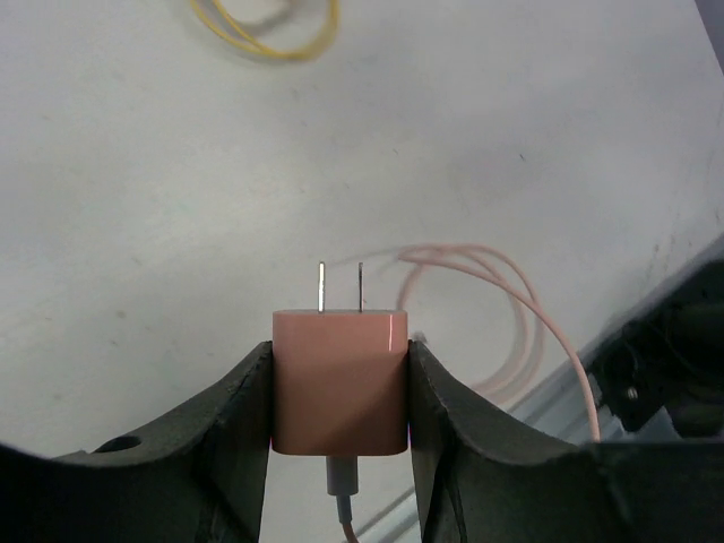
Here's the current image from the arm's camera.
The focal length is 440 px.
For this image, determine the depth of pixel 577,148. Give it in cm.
I'd say 37.7 centimeters.

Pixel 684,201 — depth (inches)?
Roughly 16.8 inches from the viewpoint.

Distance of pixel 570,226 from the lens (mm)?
Around 366 millimeters.

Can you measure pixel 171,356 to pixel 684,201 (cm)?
~47.1 centimeters

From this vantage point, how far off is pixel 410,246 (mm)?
307 millimeters, roughly.

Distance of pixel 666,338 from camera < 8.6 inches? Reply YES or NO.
NO

